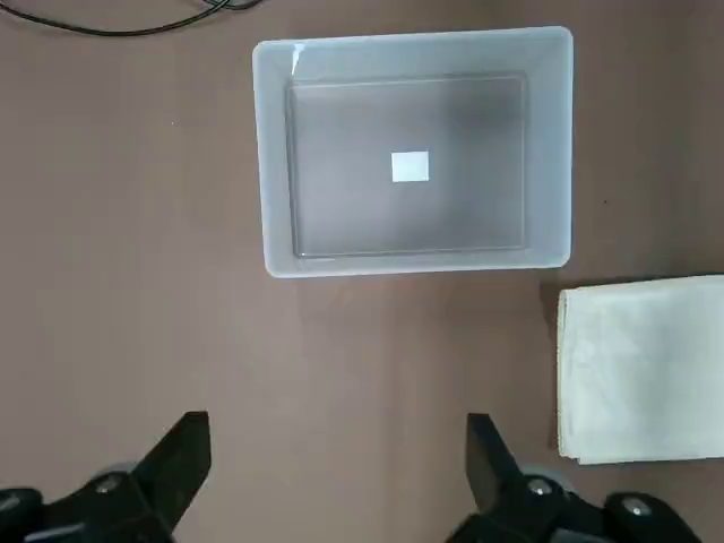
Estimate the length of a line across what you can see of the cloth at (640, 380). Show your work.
Actual span ≈ 23.8 cm
Endpoints: (640, 283), (640, 459)
Span in the image = 459 − 283 = 176 px
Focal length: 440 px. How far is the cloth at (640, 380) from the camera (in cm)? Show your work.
Distance = focal length × actual span / span in the image = 440 × 23.8 / 176 = 59.5 cm
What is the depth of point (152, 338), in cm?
58.7
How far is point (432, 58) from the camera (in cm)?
48.9
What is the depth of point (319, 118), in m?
0.550
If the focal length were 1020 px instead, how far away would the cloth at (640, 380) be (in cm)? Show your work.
Distance = focal length × actual span / span in the image = 1020 × 23.8 / 176 = 137.9 cm
